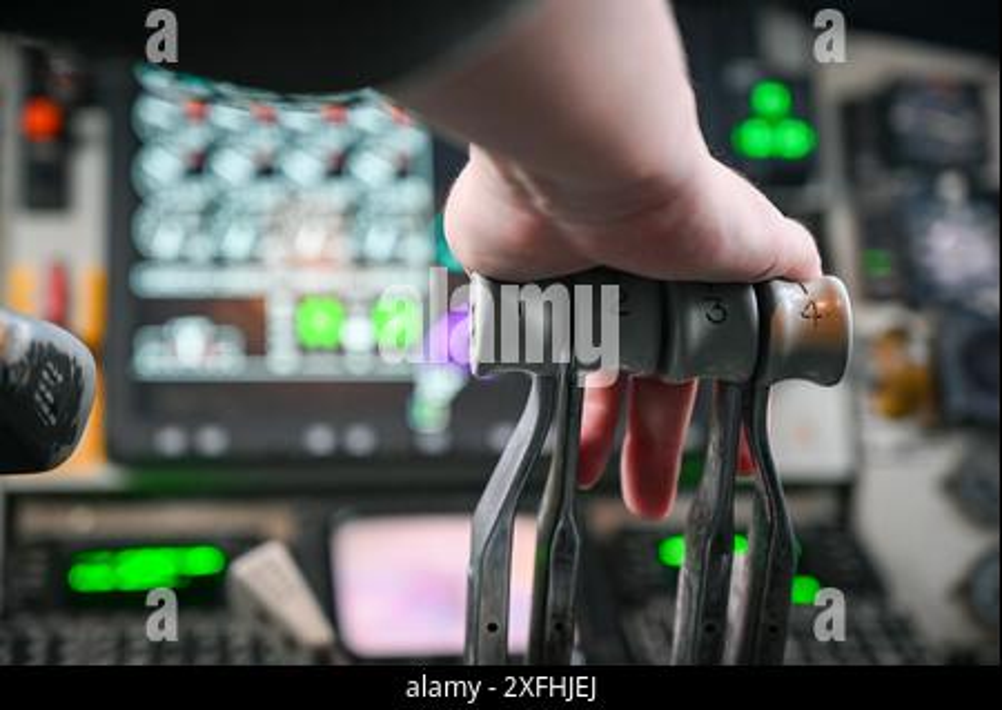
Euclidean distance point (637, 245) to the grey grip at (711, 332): 0.064 m
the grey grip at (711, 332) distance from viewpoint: 0.484 m
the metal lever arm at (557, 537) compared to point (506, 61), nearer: point (506, 61)
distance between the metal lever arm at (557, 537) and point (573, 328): 0.063 m
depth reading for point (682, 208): 0.416 m
